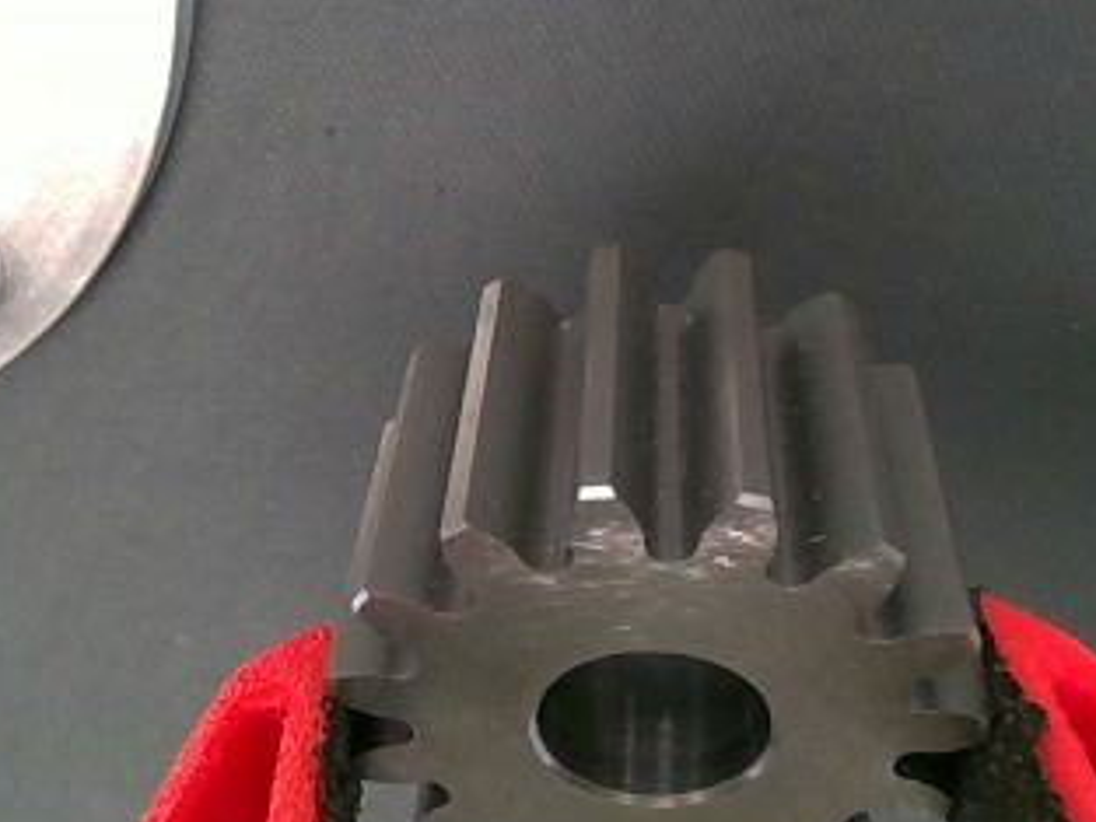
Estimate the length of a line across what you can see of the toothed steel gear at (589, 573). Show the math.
Physical span ≈ 3.7 cm
Opposite edges: (355, 573), (957, 573)
Apparent span = 957 - 355 = 602 px
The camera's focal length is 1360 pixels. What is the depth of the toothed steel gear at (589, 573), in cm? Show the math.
Depth = focal length × physical span / apparent span = 1360 × 3.7 / 602 = 8.4 cm
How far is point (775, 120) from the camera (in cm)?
15.4
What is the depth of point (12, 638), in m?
0.198
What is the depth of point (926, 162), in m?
0.156
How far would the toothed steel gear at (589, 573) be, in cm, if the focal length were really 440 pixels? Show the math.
Depth = focal length × physical span / apparent span = 440 × 3.7 / 602 = 2.7 cm
